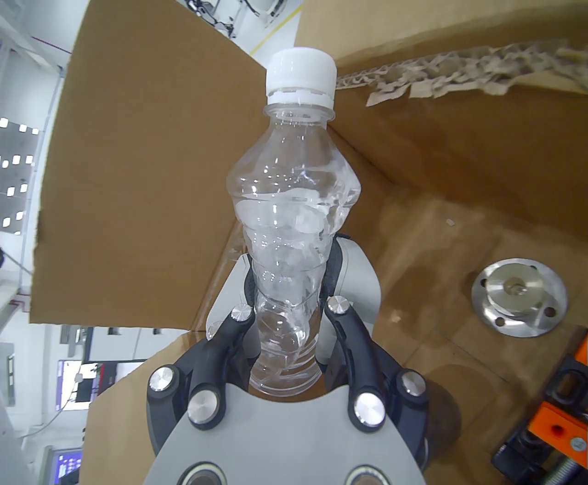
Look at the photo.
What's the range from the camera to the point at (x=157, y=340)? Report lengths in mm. roughly 777 mm
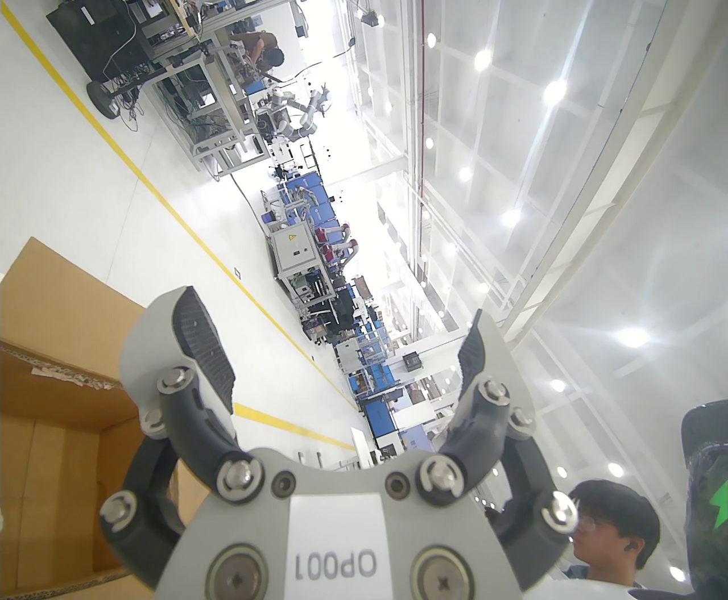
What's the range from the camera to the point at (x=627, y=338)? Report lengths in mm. roughly 5828 mm
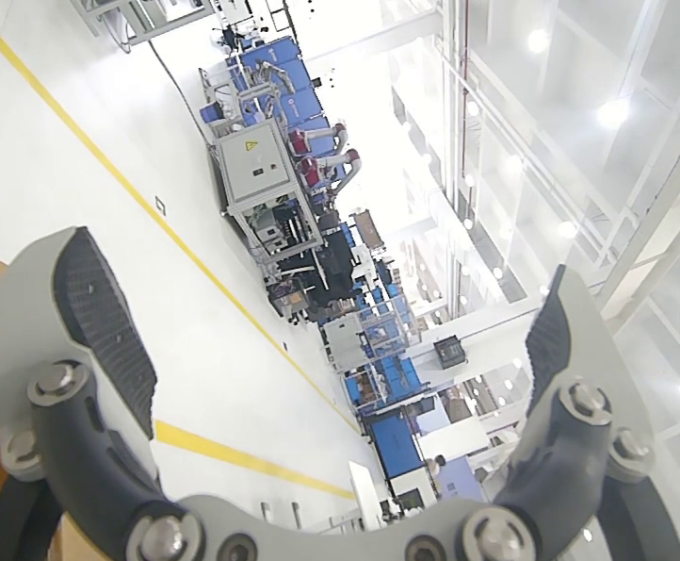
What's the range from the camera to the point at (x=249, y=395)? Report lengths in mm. roughly 3673 mm
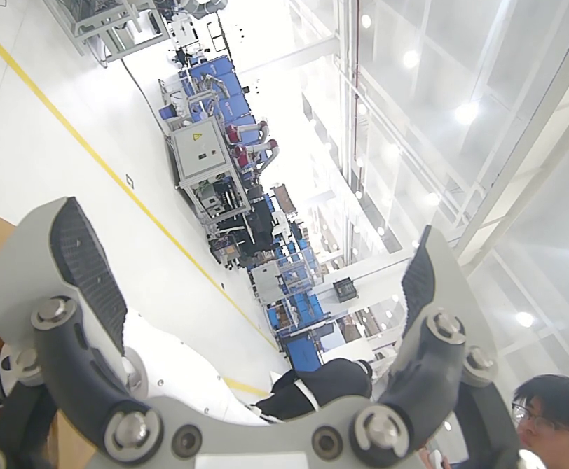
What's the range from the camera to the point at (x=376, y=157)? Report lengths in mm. roughly 7756 mm
